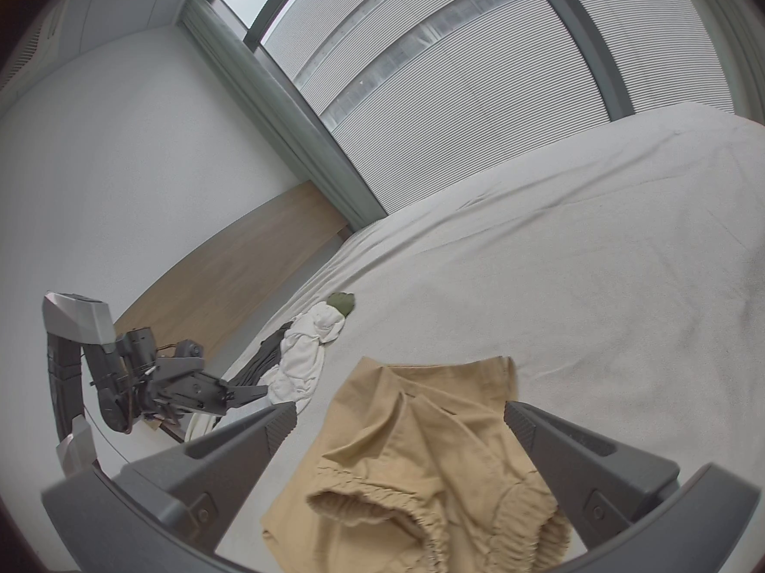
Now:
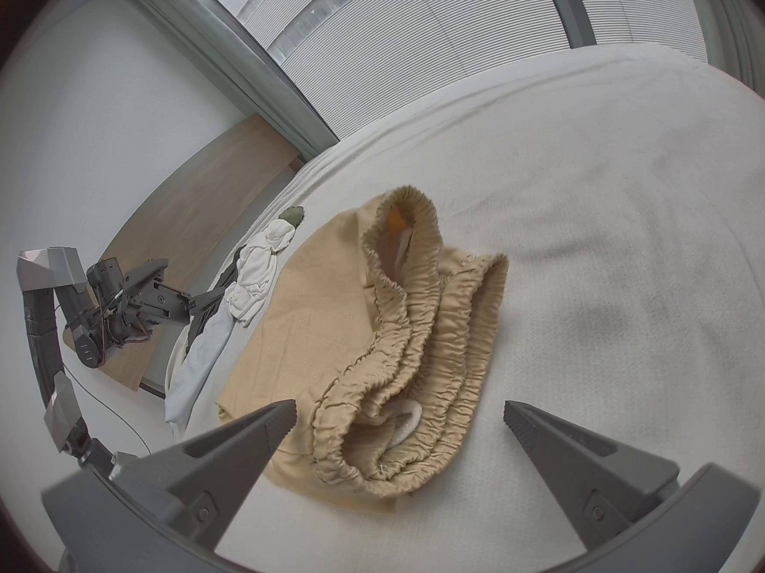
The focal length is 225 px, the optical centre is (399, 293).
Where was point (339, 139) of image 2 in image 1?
[387, 212]
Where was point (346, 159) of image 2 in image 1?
[398, 246]
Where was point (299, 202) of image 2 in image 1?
[348, 285]
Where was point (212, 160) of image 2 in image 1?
[264, 221]
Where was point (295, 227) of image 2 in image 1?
[345, 316]
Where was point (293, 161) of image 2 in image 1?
[341, 230]
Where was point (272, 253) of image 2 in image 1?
[319, 344]
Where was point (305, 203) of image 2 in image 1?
[355, 287]
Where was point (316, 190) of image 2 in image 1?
[366, 274]
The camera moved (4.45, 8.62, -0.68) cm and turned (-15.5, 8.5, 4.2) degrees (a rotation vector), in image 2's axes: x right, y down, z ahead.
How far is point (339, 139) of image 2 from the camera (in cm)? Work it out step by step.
Same point in image 1: (387, 212)
Lens distortion: too large to triangulate
Estimated depth: about 118.2 cm
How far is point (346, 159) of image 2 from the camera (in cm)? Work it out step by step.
Same point in image 1: (398, 246)
Lens distortion: too large to triangulate
Estimated depth: about 57.2 cm
